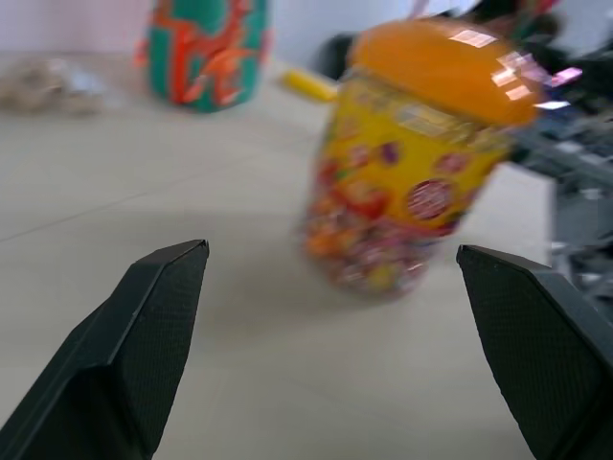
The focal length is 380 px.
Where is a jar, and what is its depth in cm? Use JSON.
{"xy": [412, 159], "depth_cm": 25.4}
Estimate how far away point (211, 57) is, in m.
0.48
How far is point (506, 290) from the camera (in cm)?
7.9
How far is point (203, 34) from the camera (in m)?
0.46
